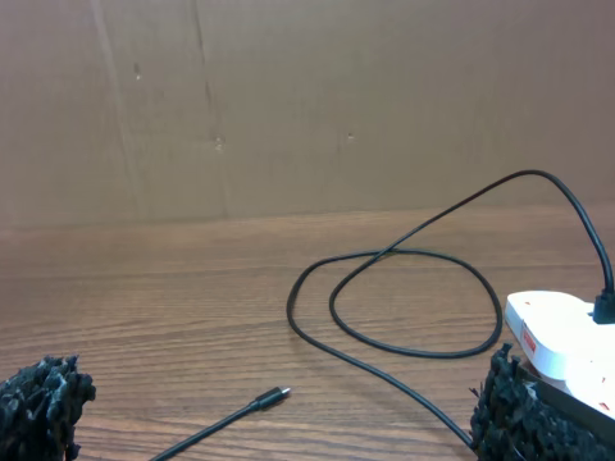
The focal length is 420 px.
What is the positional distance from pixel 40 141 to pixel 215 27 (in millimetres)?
331

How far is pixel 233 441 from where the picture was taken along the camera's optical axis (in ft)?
0.963

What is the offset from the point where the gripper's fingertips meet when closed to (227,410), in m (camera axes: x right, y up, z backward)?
(-0.056, -0.105, -0.223)

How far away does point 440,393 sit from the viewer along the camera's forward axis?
0.322m

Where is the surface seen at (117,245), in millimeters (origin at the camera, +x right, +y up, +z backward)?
(-280, -22, -595)

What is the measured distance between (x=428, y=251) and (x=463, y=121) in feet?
0.656

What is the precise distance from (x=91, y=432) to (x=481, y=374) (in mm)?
305

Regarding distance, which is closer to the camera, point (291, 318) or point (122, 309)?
point (291, 318)

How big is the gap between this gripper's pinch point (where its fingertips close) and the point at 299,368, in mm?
273

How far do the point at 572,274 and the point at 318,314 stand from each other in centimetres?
27.2

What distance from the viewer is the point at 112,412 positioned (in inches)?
12.63

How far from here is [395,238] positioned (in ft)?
1.816

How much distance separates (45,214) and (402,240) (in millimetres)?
580

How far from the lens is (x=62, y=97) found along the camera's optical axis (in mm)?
591

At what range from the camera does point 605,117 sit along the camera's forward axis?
1.874 ft

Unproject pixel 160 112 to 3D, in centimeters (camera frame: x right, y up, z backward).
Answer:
(-21.5, 17.3, -59.4)

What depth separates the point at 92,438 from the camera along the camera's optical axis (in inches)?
11.81

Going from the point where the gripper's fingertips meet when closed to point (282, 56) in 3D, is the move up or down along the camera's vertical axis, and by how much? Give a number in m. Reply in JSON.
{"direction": "up", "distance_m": 0.268}

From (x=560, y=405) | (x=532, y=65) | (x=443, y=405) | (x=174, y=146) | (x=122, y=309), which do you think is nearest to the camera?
(x=560, y=405)

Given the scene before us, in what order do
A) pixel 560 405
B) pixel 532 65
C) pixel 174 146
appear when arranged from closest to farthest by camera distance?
pixel 560 405, pixel 532 65, pixel 174 146

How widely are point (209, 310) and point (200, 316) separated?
1.2cm

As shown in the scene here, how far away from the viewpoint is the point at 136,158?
0.624 metres

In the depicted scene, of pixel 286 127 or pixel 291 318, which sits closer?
pixel 291 318

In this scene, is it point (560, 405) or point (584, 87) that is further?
point (584, 87)

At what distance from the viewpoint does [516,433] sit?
8.4cm

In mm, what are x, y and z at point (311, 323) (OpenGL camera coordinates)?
(4, -90, -407)

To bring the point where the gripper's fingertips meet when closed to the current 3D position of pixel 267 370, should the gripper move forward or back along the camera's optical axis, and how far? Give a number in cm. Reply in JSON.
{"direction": "forward", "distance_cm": 25.9}
